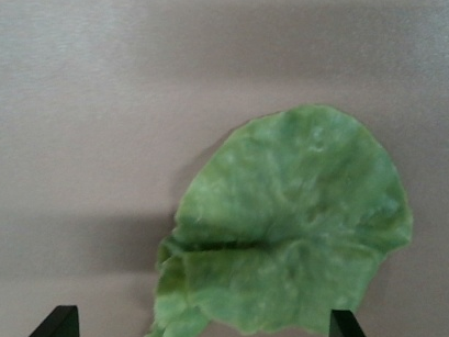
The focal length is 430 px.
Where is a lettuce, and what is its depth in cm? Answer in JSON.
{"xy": [289, 243], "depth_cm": 20.6}
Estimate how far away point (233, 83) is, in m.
0.189
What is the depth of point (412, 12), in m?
0.184
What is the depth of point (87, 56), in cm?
18.3
